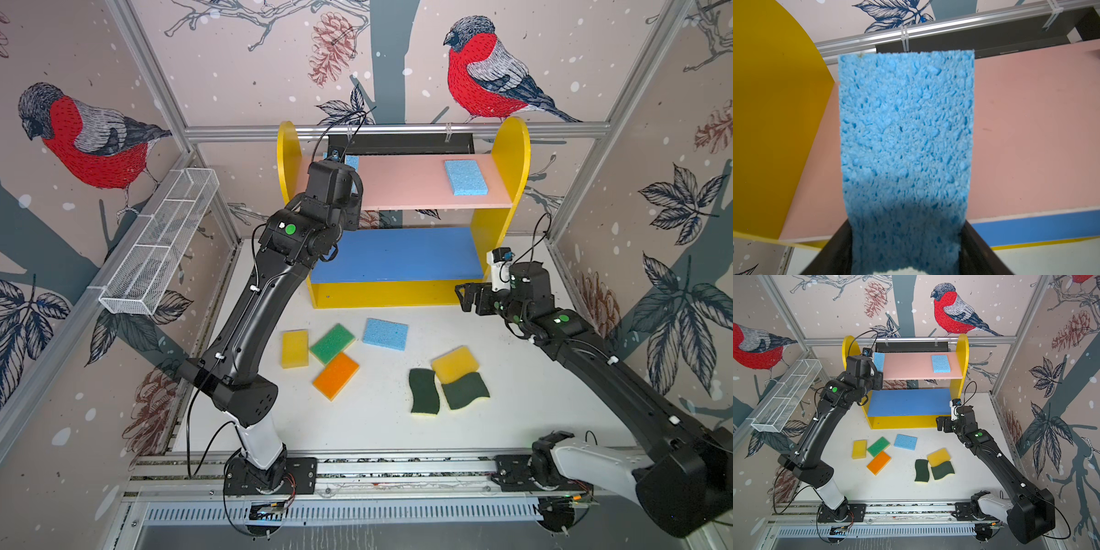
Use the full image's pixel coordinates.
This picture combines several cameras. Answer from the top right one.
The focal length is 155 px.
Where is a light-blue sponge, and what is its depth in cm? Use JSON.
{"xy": [905, 133], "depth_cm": 7.5}
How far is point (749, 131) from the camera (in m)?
0.109
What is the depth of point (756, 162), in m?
0.111
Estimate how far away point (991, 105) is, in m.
0.174
